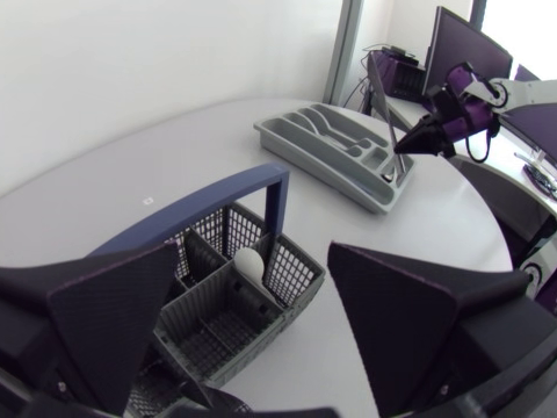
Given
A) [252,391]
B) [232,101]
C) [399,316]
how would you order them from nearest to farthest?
[399,316]
[252,391]
[232,101]

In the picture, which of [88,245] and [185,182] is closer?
[88,245]

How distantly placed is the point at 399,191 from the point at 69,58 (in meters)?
0.778

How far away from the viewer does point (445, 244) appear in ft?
1.561

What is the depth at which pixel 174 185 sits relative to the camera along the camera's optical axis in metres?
0.481

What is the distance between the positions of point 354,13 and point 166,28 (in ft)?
2.028

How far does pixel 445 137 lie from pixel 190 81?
2.188 feet

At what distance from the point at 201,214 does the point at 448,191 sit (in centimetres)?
71.1

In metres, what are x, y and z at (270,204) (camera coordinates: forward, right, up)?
(0.249, -0.007, 0.004)

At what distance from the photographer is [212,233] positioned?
329 mm

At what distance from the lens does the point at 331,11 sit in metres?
0.972

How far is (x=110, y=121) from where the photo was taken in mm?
539

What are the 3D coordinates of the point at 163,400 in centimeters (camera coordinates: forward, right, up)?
(21.8, -12.2, -22.0)

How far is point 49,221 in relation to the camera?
1.156 feet

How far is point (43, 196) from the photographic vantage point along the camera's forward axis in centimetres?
38.6

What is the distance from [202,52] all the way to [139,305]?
762 mm

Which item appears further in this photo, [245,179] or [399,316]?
[245,179]

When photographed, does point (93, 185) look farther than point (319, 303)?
Yes

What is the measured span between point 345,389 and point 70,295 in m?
0.334

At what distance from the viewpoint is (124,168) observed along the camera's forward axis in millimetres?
490

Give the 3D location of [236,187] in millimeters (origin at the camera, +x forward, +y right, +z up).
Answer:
(176, -29, 14)

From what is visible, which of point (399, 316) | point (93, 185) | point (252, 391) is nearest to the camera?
point (399, 316)

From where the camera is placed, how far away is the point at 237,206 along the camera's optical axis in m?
0.303
